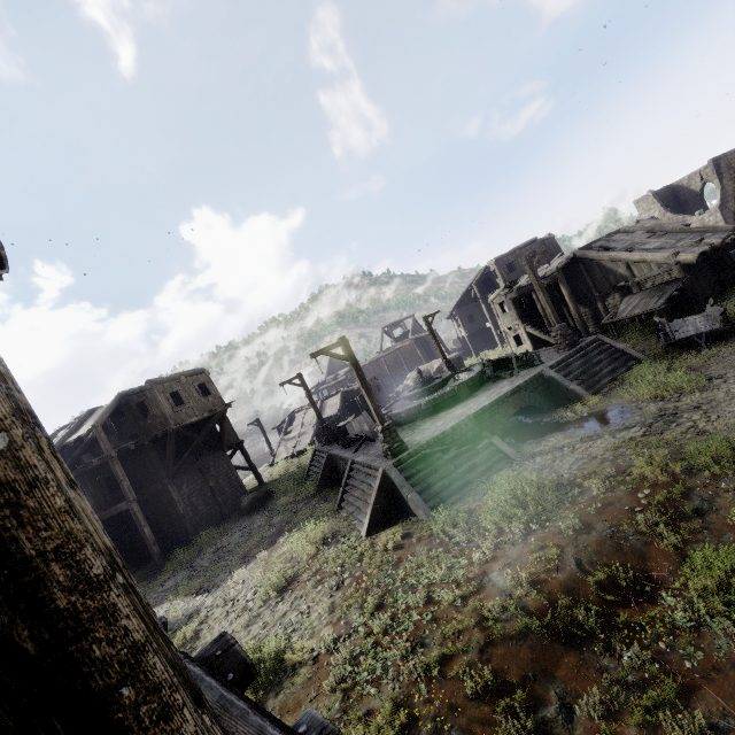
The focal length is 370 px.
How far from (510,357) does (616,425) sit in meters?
6.51

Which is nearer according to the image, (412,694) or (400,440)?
(412,694)

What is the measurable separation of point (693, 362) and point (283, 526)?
17.5 m

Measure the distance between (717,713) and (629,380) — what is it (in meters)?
12.2

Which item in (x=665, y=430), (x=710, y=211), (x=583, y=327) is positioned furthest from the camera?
(x=710, y=211)

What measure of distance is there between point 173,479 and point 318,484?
366 inches

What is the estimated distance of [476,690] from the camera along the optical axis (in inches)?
219

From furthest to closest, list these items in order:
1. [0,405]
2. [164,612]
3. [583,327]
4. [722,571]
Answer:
[583,327], [164,612], [722,571], [0,405]

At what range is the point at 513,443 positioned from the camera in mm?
13617

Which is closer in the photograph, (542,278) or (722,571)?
(722,571)

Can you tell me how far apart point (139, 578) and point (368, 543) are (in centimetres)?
1556

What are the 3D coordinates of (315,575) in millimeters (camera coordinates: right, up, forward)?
(-1565, -6243, 11008)

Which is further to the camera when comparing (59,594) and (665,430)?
(665,430)

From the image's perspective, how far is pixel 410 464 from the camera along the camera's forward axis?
12602 millimetres

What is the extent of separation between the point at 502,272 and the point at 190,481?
3232 centimetres

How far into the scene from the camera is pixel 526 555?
303 inches

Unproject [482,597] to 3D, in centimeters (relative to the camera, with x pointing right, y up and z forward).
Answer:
(224, -447, 714)

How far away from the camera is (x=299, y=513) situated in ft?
55.3

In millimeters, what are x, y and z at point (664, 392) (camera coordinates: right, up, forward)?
(9511, -791, 11773)

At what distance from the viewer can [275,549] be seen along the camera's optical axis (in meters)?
14.5

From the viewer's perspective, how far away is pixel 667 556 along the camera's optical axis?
6.74 m

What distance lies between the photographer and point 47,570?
1017 mm

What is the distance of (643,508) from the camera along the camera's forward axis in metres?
7.56
